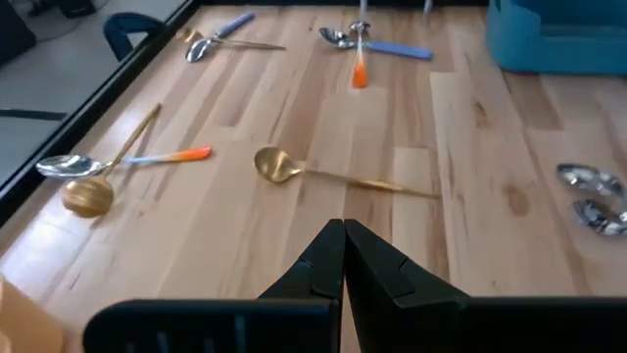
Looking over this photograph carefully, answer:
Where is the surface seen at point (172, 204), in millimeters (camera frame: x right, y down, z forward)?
(-138, 24, 305)

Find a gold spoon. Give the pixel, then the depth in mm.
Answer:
(333,176), 314 mm

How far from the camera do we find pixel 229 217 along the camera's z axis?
0.291 metres

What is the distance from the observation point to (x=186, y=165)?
0.338 metres

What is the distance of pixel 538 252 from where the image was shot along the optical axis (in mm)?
250

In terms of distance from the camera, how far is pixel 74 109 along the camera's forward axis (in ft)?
1.259

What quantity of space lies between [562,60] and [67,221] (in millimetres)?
561

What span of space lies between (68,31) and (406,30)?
321.7 centimetres

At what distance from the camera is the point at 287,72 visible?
1.445 feet

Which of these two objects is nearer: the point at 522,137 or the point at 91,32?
the point at 522,137

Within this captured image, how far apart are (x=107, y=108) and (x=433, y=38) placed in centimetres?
46.6

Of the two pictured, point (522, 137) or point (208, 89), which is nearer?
point (522, 137)

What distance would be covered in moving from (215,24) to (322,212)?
0.437 metres

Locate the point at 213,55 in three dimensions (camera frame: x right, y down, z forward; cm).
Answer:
(-15.7, -18.9, 48.4)

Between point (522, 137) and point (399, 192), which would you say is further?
point (522, 137)

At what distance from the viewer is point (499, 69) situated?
411 mm

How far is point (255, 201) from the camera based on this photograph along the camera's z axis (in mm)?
301

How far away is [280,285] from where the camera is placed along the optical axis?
62 millimetres
